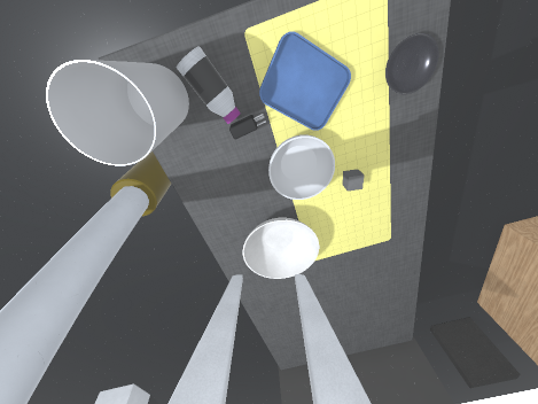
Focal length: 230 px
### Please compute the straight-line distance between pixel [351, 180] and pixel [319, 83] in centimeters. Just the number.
19.7

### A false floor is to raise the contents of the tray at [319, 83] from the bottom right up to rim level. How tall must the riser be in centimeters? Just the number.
1.2

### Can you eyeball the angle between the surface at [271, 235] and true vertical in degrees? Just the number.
89

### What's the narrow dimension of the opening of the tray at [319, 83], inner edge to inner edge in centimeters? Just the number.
10.7

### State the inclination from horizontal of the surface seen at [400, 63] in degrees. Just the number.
1

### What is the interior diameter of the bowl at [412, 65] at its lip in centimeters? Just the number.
8.4

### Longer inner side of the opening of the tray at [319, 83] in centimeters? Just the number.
13.1

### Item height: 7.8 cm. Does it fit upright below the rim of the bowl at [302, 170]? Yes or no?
No

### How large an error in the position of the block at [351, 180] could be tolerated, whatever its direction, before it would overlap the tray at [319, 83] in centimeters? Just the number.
11.3

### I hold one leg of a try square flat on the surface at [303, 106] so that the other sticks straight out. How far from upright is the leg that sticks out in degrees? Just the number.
0

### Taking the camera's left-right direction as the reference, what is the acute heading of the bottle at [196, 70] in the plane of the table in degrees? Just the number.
54

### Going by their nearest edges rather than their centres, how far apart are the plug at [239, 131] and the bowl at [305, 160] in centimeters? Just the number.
4.7

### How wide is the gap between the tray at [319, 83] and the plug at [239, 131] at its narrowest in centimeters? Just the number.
1.5

